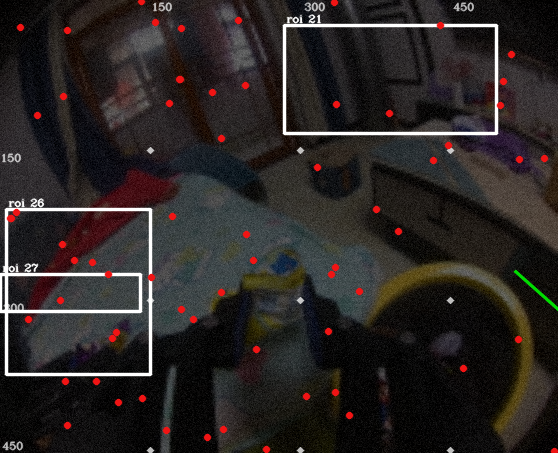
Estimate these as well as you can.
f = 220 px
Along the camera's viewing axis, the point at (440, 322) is 24.9 cm out.
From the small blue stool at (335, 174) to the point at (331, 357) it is 119.3 cm.
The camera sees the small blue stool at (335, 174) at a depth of 116.0 cm.
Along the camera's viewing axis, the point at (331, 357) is 6.3 cm out.
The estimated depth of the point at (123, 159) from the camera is 122.1 cm.
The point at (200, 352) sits 6.0 cm from the camera.
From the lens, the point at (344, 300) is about 18.7 cm away.
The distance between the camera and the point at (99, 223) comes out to 48.9 cm.
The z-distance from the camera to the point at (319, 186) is 131.4 cm.
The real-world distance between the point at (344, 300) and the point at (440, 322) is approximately 23.1 cm.
